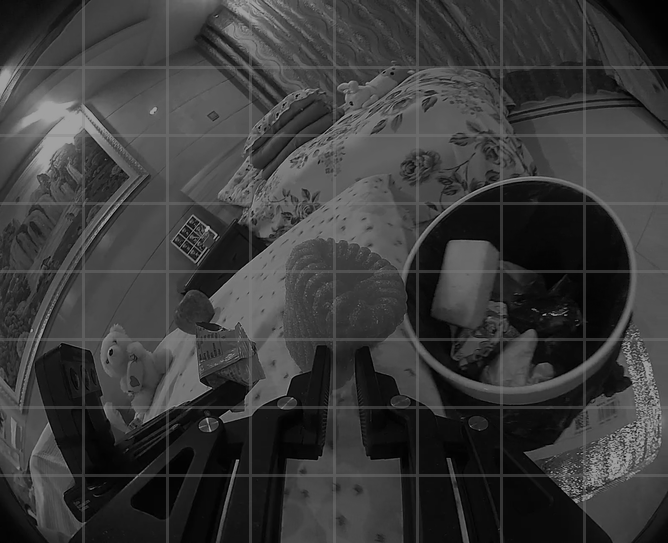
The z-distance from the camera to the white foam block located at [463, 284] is 0.21m.
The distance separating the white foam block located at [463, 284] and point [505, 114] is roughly 1.27m.
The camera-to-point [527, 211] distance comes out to 0.20m.
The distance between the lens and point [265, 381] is 0.23m.
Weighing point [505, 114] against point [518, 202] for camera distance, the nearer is point [518, 202].
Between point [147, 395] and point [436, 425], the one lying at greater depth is point [147, 395].
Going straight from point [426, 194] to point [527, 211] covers 0.66m.
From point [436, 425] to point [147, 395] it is 0.71m.
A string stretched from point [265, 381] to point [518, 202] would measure 0.31m.
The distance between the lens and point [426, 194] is 0.80m.
